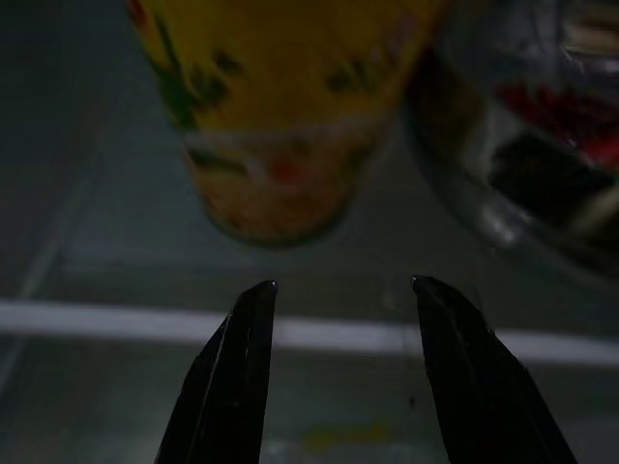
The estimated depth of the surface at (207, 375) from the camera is 7.3 cm.
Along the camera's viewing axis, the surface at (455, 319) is 8.4 cm out.
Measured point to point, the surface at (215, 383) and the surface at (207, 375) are 0.3 cm apart.
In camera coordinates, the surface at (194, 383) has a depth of 7.2 cm.
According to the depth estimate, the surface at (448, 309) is 8.7 cm from the camera.
